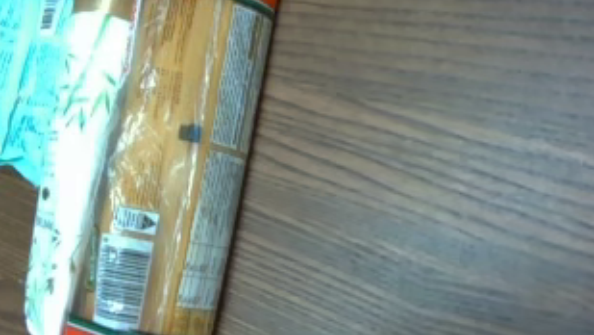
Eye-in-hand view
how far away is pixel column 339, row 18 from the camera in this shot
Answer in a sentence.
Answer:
The camera is separated from pixel column 339, row 18 by 13.7 in.
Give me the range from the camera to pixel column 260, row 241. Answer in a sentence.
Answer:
Along the camera's viewing axis, pixel column 260, row 241 is 13.3 in out.
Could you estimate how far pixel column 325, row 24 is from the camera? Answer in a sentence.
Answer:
The image puts pixel column 325, row 24 at a depth of 13.8 in.
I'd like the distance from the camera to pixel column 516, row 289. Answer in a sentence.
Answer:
Seen from the camera, pixel column 516, row 289 lies at a depth of 12.0 in.
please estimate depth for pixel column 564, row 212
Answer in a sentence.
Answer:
Pixel column 564, row 212 appears at a camera distance of 12.0 in.
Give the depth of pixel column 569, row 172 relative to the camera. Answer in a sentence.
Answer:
Along the camera's viewing axis, pixel column 569, row 172 is 12.1 in out.
